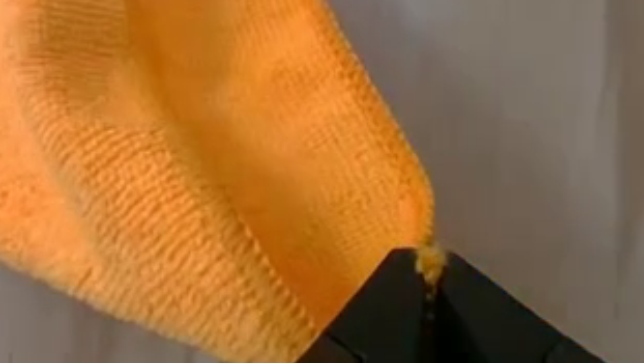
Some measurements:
Question: If I'm looking through this camera, how far away is the point at (x=224, y=324), in inches?
Answer: 5.6

Question: Measured from the camera, is the point at (x=375, y=44) farther than the point at (x=197, y=297)?
Answer: Yes.

Question: Please tell me the depth of the point at (x=166, y=295) as seen from the camera. Use inches.
Answer: 5.6

Question: How far away does the point at (x=46, y=332) sit from the point where this was shot, in inches?
Answer: 7.2

Question: How far back from the lens is the point at (x=464, y=320), in inches?
Answer: 3.1

Question: Not the pixel distance, the real one: how far is the point at (x=464, y=320) from the point at (x=375, y=44), in inches?
Answer: 4.7

Question: Depth to the point at (x=485, y=359), please. Use inches.
Answer: 2.7

Question: Between the point at (x=485, y=359) and the point at (x=197, y=297), what's the distance, in inches?
Answer: 3.3

